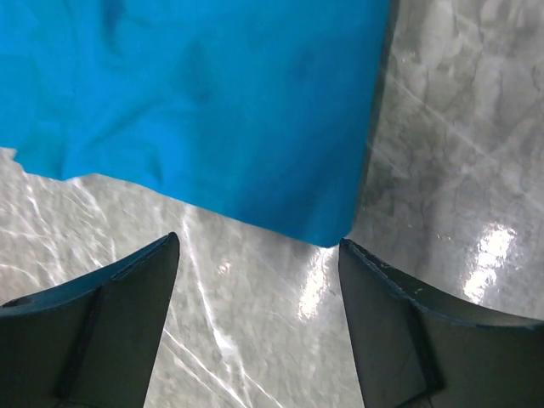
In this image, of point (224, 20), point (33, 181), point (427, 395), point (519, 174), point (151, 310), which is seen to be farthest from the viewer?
point (33, 181)

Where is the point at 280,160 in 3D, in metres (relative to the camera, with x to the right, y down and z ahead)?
(0.005, -0.023, 0.166)

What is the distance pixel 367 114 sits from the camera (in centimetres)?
15.1

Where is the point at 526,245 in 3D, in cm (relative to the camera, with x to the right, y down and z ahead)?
(11.0, 1.7, 14.2)

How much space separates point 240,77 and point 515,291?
16.1 centimetres

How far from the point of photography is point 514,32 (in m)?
0.133

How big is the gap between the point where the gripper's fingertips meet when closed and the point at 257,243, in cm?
4.4

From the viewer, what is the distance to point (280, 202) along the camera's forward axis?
0.171 meters

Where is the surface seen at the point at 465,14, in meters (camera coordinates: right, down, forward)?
(0.082, -0.081, 0.139)

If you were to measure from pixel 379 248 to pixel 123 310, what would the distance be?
0.394 feet

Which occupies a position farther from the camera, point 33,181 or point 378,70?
point 33,181

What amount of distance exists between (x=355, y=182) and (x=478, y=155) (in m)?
0.054

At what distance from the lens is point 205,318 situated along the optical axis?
0.708ft

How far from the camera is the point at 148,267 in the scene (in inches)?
4.53

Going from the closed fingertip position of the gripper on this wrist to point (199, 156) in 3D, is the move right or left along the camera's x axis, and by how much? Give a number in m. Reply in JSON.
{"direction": "left", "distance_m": 0.033}

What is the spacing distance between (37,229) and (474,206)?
0.311m

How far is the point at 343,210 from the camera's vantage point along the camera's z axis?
0.164 m

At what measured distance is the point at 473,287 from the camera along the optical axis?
152 millimetres

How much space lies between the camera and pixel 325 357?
7.32 inches

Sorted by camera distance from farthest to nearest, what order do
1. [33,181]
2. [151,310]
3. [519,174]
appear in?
[33,181] > [519,174] > [151,310]

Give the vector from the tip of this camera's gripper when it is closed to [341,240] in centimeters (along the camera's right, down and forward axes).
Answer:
(4.0, -0.1, 1.2)

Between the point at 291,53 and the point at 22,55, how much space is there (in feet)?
0.695

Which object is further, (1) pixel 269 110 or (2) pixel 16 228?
(2) pixel 16 228

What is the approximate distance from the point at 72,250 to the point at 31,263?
0.057m

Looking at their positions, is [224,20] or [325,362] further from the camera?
[325,362]

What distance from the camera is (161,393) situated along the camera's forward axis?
0.242 metres

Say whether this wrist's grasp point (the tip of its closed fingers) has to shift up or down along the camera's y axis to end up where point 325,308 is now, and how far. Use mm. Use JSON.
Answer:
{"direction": "down", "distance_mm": 38}
